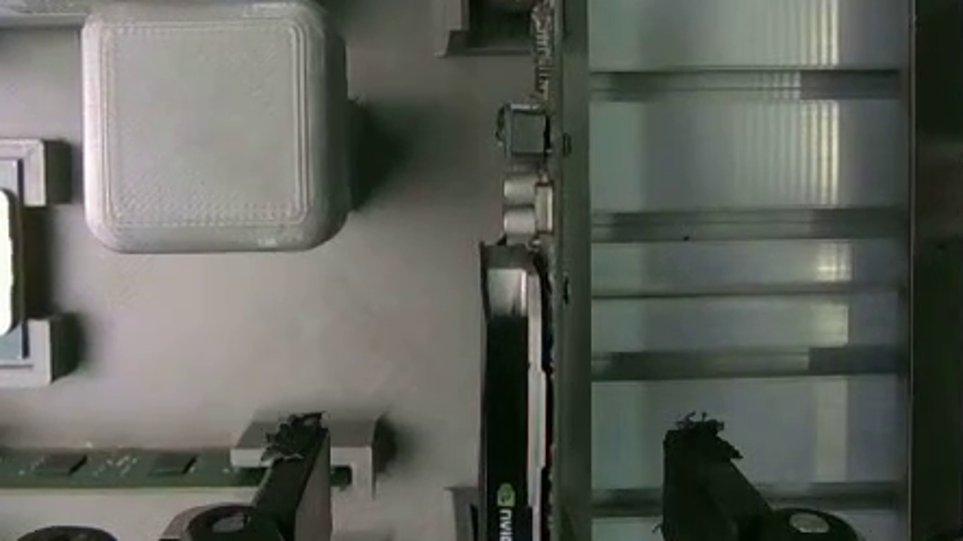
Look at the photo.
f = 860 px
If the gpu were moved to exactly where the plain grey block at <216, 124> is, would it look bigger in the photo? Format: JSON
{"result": "yes"}
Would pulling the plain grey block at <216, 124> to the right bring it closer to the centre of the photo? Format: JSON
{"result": "yes"}
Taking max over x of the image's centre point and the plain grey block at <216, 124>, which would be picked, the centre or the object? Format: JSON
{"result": "the centre"}
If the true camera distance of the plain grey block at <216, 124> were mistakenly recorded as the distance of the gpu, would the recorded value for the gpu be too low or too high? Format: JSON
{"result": "too low"}
